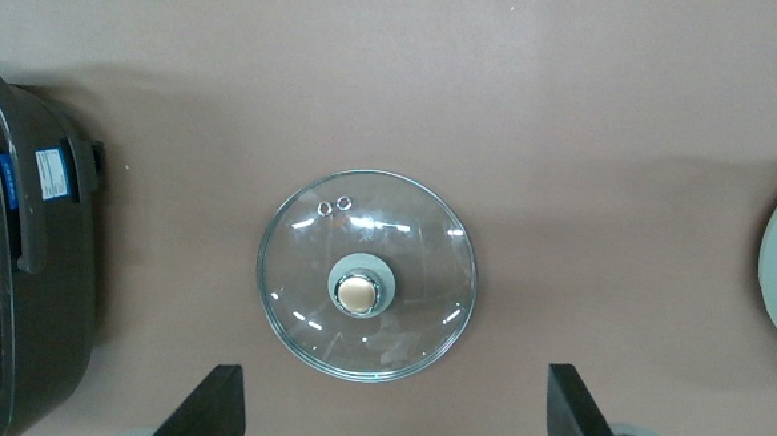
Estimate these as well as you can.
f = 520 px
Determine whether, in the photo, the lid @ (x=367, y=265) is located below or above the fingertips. above
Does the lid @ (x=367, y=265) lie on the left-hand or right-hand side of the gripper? left
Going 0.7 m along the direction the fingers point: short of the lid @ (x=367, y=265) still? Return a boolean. false
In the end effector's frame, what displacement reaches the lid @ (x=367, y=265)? 0.054 m left; 0.055 m down; 0.359 m forward
